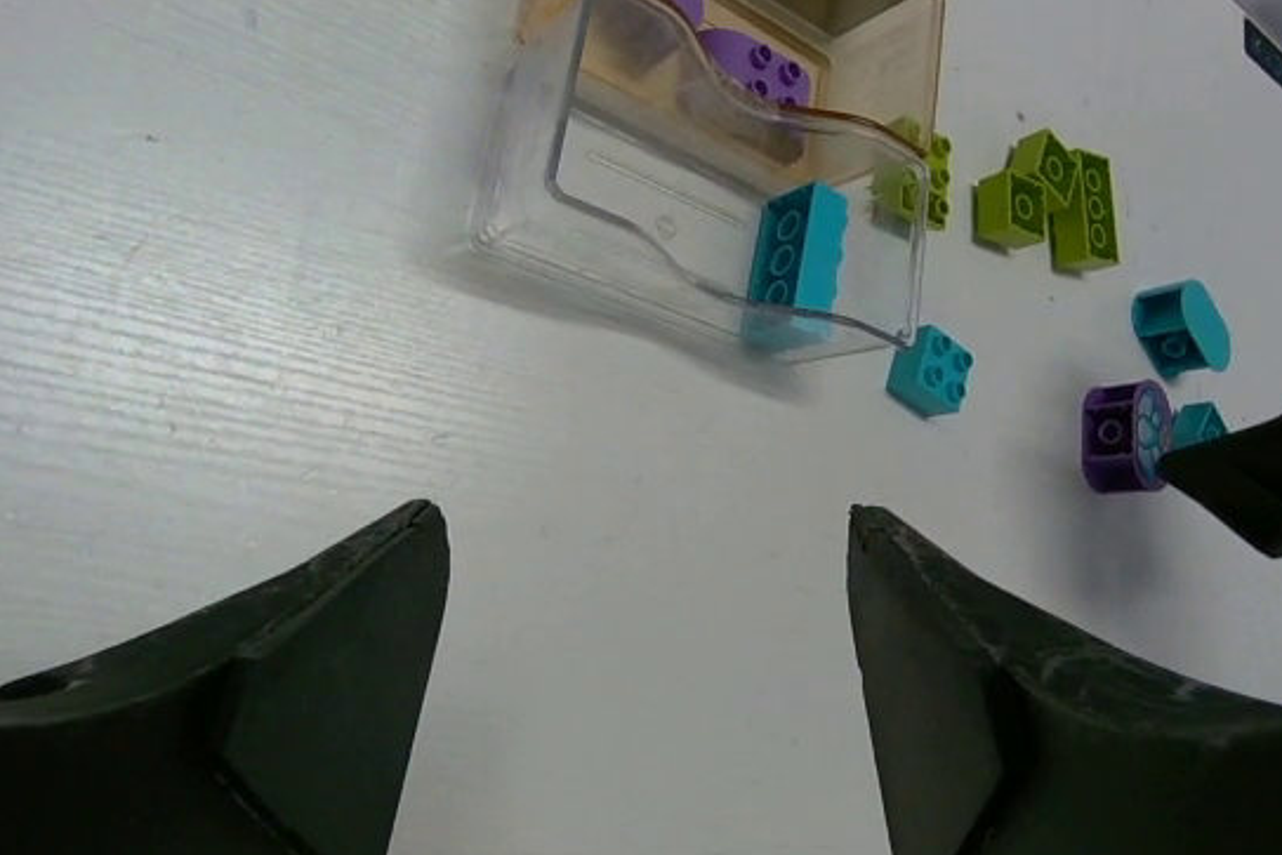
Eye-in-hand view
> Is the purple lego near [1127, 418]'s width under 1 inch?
no
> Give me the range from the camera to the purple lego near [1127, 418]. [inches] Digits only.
20.2
